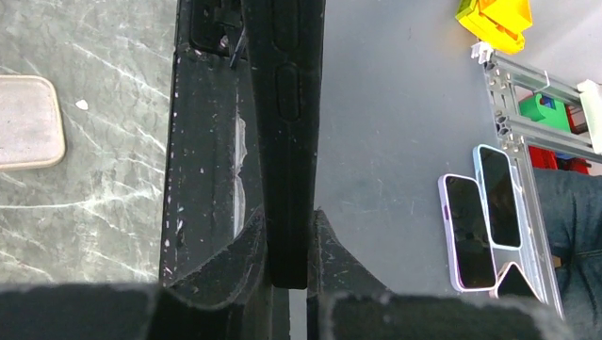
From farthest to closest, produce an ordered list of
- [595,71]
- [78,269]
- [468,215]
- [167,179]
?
[595,71], [468,215], [167,179], [78,269]

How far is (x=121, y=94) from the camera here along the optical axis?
372 mm

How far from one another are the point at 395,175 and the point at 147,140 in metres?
0.29

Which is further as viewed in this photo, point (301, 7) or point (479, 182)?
point (479, 182)

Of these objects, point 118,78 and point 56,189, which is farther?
point 118,78

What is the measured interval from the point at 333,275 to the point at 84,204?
30.7 cm

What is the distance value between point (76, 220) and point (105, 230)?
22 millimetres

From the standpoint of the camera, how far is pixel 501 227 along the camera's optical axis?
1.857ft

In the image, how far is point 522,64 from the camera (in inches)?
28.20

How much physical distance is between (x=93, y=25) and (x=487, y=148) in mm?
534

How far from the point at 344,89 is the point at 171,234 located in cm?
27.2

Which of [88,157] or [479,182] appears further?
[479,182]

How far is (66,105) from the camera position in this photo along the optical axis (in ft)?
1.14

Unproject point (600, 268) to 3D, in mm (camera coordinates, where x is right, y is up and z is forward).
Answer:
(608, -201, 799)

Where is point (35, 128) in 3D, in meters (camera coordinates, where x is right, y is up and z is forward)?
(-0.213, 0.033, 0.329)

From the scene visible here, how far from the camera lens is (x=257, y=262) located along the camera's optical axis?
0.309ft

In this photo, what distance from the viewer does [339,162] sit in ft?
1.54

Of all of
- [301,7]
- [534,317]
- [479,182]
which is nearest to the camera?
[534,317]

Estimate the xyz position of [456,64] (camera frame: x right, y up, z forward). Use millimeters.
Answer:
(251, 170, 646)

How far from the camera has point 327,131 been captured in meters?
0.47

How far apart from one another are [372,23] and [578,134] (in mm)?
529

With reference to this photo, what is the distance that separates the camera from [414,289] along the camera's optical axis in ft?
1.54

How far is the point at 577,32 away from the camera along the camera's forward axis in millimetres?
1383
